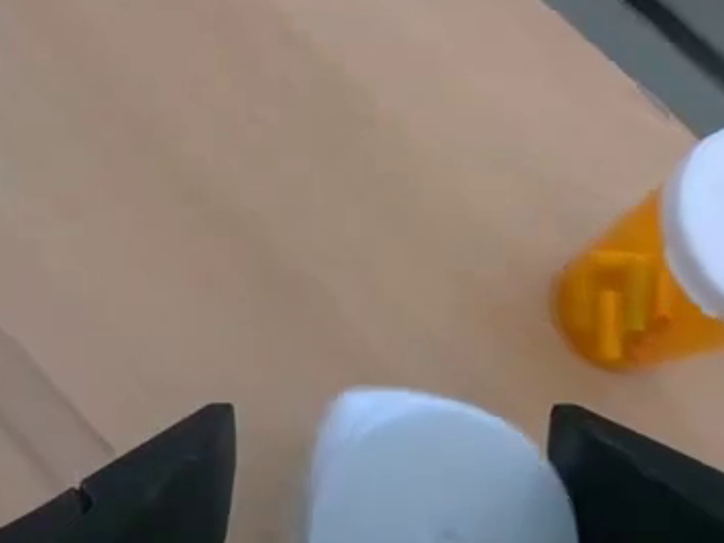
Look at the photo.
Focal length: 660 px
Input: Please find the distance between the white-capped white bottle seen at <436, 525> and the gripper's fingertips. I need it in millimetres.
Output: Roughly 22 millimetres.
